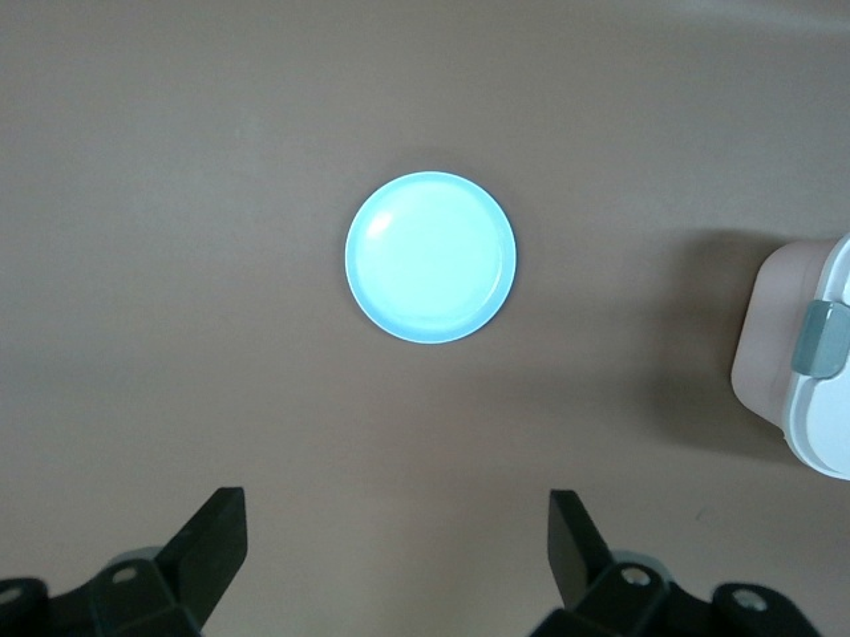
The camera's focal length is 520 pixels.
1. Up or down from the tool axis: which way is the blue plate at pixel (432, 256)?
Up.
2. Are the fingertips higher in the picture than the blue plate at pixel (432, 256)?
No.
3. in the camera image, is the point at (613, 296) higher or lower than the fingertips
Higher.
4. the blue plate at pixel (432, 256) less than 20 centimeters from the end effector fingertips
No.
